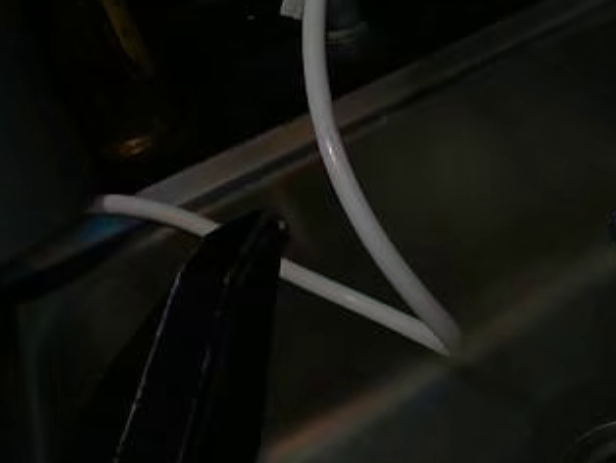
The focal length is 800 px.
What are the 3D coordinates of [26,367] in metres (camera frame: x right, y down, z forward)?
(-0.121, 0.058, 0.372)

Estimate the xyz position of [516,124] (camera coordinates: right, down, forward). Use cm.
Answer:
(13.1, -6.7, 48.9)

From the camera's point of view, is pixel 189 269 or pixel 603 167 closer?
pixel 189 269

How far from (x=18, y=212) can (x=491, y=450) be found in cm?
29.2

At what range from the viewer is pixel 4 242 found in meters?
0.382

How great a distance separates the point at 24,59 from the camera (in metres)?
0.380

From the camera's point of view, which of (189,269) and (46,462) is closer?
(189,269)

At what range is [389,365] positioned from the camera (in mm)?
514

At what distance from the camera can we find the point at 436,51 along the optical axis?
1.566 feet

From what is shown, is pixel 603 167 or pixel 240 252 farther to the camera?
pixel 603 167

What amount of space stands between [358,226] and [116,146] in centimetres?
17.8

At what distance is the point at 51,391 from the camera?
0.370 metres

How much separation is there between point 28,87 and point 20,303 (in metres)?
0.106

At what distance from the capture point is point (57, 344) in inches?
15.53

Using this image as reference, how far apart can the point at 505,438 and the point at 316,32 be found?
274 mm

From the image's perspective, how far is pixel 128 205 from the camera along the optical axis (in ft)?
1.376

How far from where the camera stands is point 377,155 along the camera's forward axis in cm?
46.2

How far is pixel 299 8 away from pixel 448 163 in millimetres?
130

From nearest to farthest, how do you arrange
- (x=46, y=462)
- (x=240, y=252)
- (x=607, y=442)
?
1. (x=240, y=252)
2. (x=46, y=462)
3. (x=607, y=442)

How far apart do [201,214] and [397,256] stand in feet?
0.468

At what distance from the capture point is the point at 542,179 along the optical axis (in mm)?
511

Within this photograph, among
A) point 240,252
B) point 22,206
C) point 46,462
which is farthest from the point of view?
point 22,206

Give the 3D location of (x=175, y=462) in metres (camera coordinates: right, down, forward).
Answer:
(-0.010, 0.018, 0.068)
